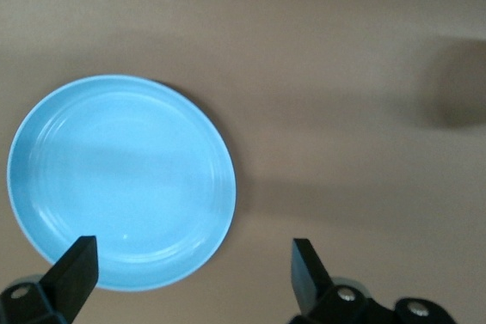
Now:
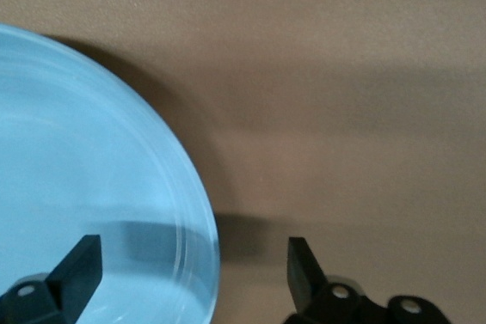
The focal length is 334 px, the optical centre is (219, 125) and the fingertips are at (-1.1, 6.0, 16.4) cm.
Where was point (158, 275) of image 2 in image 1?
[200, 208]
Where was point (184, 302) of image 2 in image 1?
[213, 223]
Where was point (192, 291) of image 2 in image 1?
[218, 217]
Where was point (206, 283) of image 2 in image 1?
[226, 211]
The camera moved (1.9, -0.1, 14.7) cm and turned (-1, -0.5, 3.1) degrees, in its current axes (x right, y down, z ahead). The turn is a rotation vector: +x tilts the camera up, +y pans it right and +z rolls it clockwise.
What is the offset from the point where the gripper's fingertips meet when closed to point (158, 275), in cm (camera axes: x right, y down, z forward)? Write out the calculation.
In image 1: (200, 208)
Lens distortion: small
Without the rotation = (200, 208) rotated by (1, 0.5, -3.1) degrees = (207, 203)
Disparity in y = 203 - 275 = -72 px
Pixels from centre = 203 - 125 = 78 px
Depth = (focal length × move down - pixels from centre × move ahead) / disparity = (334 × (-0.1) - 78 × 14.7) / (-72) = (-33.4 - 1146.6) / (-72) = -1180 / (-72) = 16.4 cm
Right of the camera = (x - centre x) × depth / focal length = (158 - 219) × 16.4 / 334 = -3.0 cm
Down from the camera = (y - centre y) × depth / focal length = (275 - 125) × 16.4 / 334 = 7.4 cm
Offset = (right, down, depth) - fingertips = (-3.0, 7.4, 16.4) - (-1.1, 6.0, 16.4) = (-1.9, 1.4, 0.0) cm
Would closing now pinch that exact spot? maybe
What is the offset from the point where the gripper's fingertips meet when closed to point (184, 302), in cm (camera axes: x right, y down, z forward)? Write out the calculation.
In image 1: (213, 223)
Lens distortion: small
Without the rotation = (213, 223) rotated by (1, 0.5, -3.1) degrees = (221, 217)
Disparity in y = 217 - 302 = -85 px
Pixels from centre = 217 - 125 = 92 px
Depth = (focal length × move down - pixels from centre × move ahead) / disparity = (334 × (-0.1) - 92 × 14.7) / (-85) = (-33.4 - 1352.4) / (-85) = -1385.8 / (-85) = 16.3 cm
Right of the camera = (x - centre x) × depth / focal length = (184 - 219) × 16.3 / 334 = -1.7 cm
Down from the camera = (y - centre y) × depth / focal length = (302 - 125) × 16.3 / 334 = 8.6 cm
Offset = (right, down, depth) - fingertips = (-1.7, 8.6, 16.3) - (-1.1, 6.0, 16.4) = (-0.6, 2.6, -0.1) cm
Would closing now pinch that exact spot? no
